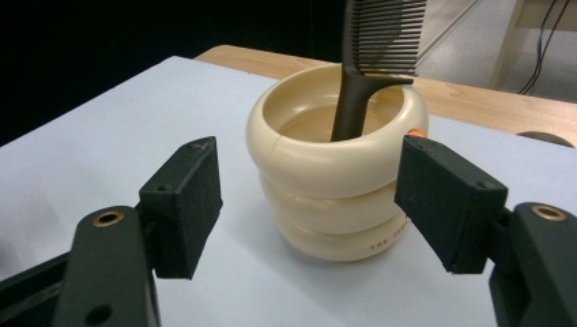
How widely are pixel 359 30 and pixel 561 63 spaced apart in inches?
73.07

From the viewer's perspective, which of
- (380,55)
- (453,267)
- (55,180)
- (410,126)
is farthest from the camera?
(55,180)

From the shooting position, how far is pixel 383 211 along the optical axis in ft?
0.530

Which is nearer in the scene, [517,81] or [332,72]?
[332,72]

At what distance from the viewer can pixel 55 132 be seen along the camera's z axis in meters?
0.407

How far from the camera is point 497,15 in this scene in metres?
1.942

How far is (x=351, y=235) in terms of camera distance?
0.175 m

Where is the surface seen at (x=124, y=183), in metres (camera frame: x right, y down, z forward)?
(-0.165, 0.019, 0.299)

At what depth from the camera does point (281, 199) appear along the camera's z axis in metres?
0.174

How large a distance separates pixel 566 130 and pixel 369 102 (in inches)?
8.99

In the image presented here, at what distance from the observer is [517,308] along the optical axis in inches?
2.57

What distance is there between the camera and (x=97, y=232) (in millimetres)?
65

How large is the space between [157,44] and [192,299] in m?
1.037

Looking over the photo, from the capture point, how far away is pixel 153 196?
0.236 ft

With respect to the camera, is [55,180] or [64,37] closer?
[55,180]

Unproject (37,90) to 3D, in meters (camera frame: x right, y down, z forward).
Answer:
(-0.665, -0.196, 0.779)

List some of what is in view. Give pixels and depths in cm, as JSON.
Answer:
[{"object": "comb", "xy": [368, 61], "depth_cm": 17.3}, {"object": "cup", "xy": [334, 190], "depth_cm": 14.7}]

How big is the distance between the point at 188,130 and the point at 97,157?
0.110m
